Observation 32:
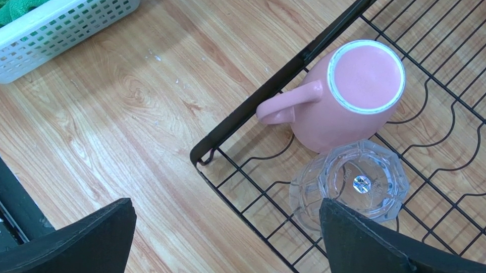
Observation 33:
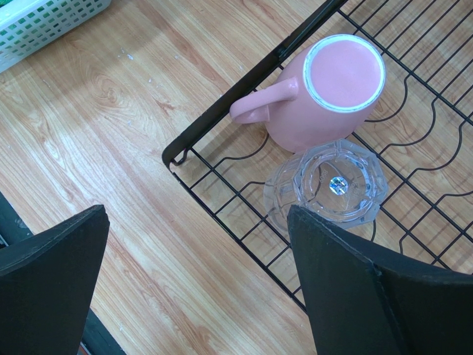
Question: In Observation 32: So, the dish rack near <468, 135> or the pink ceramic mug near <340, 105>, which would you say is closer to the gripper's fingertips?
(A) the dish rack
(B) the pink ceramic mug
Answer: (B) the pink ceramic mug

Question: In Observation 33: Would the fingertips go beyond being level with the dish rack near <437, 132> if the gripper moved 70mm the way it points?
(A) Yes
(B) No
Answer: (B) No

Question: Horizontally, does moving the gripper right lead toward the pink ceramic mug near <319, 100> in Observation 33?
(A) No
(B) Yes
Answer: (B) Yes

